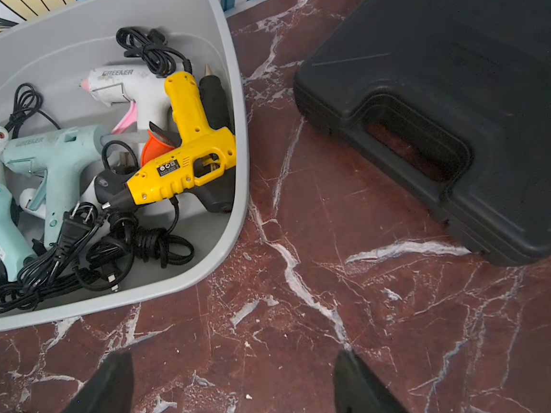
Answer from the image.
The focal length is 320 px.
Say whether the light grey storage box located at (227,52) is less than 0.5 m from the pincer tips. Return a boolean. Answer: True
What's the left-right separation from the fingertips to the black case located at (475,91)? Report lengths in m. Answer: Right: 0.190 m.
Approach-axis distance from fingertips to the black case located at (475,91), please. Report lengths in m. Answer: About 0.196 m.
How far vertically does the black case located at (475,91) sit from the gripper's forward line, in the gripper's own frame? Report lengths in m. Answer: Up: 0.037 m.
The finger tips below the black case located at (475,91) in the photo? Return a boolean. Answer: True.
